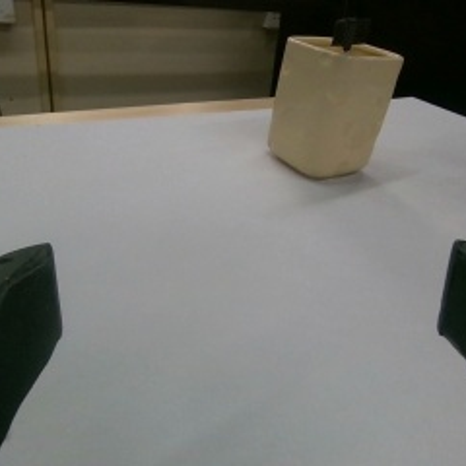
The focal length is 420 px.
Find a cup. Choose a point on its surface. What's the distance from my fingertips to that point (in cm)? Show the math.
Where the fingertips would meet: pixel (247, 257), depth ≈ 11.2 cm
Cup: pixel (329, 107), depth ≈ 34.3 cm
Forward = object depth - fingertip depth = 34.3 - 11.2 = 23.1 cm
Right of the fingertips ≈ 8.9 cm
Down from the fingertips ≈ -10.9 cm
Total distance = √(forward² + right² + down²) = √(23.1² + 8.9² + (-10.9)²) = 27.0 cm
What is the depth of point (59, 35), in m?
1.356
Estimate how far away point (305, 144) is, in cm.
36.9
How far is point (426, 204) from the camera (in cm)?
37.2
